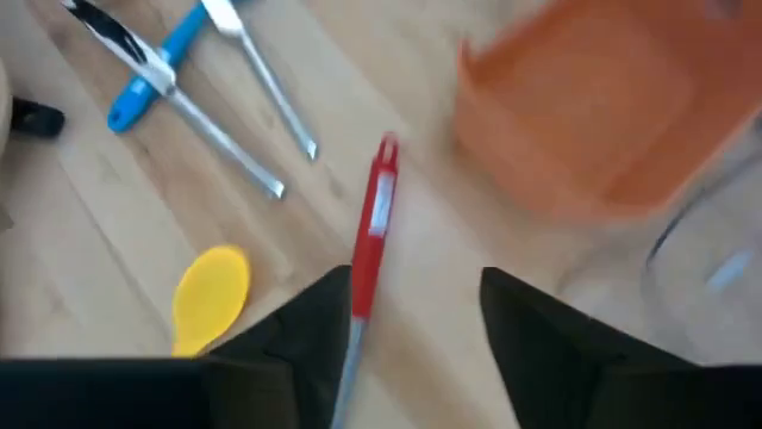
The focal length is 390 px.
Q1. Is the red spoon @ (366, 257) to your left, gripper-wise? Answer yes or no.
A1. yes

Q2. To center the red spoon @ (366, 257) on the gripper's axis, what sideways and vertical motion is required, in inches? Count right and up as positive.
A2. (-0.8, -2.2)

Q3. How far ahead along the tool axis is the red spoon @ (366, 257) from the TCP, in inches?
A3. 5.0

